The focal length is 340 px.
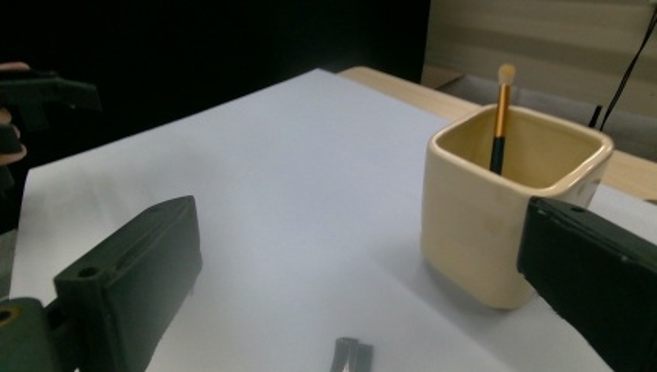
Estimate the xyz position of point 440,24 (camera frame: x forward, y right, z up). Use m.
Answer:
(1.556, 0.526, 0.747)

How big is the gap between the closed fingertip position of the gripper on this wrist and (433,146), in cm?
11.4

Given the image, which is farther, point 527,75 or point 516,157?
point 527,75

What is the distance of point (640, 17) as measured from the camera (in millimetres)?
1030

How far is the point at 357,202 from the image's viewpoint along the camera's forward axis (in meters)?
0.342

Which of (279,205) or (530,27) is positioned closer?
(279,205)

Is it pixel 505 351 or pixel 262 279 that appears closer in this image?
pixel 505 351

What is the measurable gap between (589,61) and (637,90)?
0.577 feet

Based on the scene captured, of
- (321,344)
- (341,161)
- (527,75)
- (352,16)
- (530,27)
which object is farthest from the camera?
(527,75)

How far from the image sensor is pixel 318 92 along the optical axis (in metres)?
0.567

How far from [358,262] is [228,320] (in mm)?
111

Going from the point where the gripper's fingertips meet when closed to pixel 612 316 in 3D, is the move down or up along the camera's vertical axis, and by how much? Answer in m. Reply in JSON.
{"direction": "down", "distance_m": 0.017}

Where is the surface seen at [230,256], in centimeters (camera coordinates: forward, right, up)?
(30.3, -8.8, -6.5)

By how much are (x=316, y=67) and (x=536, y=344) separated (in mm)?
969

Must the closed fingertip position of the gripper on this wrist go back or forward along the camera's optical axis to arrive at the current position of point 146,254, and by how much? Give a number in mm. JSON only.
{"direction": "back", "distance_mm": 46}

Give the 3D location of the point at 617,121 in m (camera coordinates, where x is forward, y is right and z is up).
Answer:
(1.539, 1.337, 0.290)

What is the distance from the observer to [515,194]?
17.0cm

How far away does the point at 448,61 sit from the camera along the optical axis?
1.620 m

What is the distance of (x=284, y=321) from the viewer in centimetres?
24.7

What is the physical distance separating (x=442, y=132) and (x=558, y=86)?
1399 mm

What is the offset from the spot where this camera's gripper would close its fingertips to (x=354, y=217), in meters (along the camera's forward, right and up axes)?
(0.211, 0.016, -0.025)

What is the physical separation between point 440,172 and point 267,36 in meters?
0.837

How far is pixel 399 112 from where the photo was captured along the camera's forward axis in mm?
478

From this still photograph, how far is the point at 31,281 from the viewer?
30.7 cm

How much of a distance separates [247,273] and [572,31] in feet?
4.700

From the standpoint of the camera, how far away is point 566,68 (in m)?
1.246

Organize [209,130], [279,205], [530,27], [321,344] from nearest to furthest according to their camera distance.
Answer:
[321,344] → [279,205] → [209,130] → [530,27]
